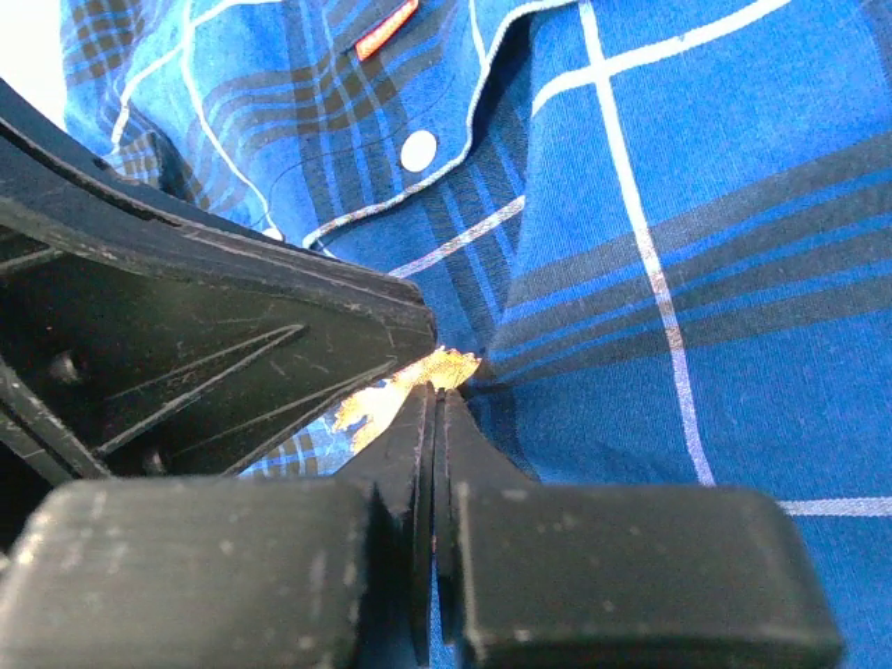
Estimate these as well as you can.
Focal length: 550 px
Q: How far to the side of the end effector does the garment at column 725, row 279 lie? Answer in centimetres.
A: 6.0 cm to the right.
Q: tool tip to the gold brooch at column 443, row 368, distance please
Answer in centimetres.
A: Roughly 1.0 cm.
